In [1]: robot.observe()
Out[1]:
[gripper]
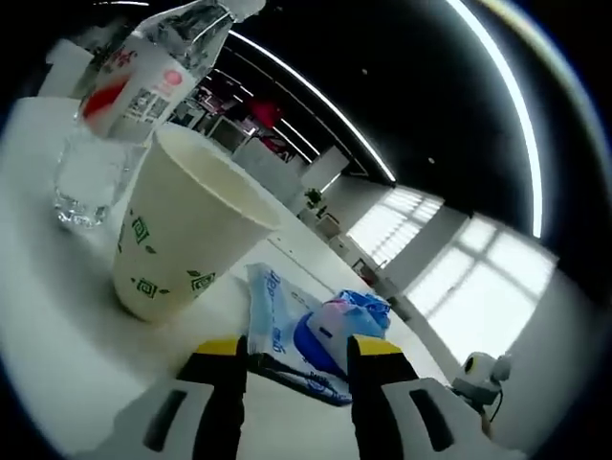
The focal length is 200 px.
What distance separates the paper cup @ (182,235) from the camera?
~5.9 centimetres
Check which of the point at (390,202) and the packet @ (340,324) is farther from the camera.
the point at (390,202)
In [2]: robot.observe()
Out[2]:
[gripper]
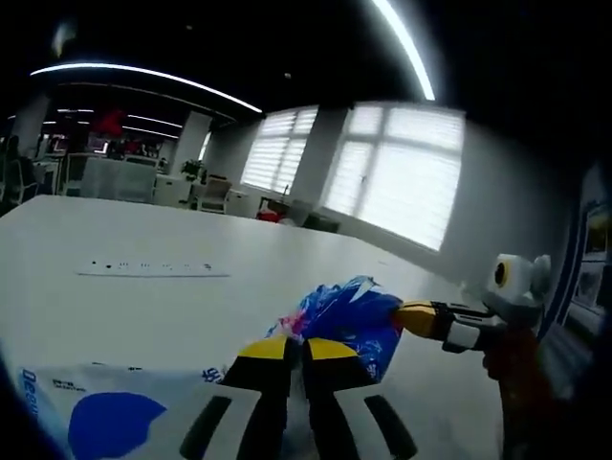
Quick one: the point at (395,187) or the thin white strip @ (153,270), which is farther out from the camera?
the point at (395,187)
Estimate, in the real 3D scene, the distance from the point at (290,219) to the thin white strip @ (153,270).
~243.3 centimetres
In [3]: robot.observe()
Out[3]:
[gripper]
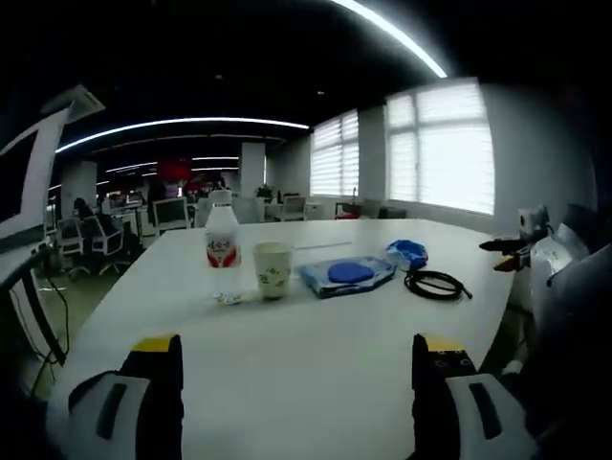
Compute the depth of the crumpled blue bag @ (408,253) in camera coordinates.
~48.3 centimetres
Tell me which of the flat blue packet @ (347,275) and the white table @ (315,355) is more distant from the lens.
the flat blue packet
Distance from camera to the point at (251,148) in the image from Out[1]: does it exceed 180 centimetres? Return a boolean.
false
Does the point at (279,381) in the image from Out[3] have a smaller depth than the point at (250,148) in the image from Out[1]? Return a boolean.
true
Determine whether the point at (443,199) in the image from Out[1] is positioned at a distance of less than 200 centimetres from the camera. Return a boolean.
false
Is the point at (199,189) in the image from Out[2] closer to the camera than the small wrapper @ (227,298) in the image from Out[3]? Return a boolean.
false
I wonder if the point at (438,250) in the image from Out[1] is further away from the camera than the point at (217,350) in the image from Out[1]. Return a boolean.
true
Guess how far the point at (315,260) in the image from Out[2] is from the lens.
~65.7 centimetres
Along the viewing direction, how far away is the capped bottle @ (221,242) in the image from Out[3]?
~27.6 centimetres
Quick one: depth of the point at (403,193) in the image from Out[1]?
~404.0 centimetres
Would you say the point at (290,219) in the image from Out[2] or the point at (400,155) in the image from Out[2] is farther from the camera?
the point at (290,219) in the image from Out[2]
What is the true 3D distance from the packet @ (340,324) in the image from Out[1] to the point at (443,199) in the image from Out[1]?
~404.6 centimetres
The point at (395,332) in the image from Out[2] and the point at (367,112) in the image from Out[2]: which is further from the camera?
the point at (367,112) in the image from Out[2]
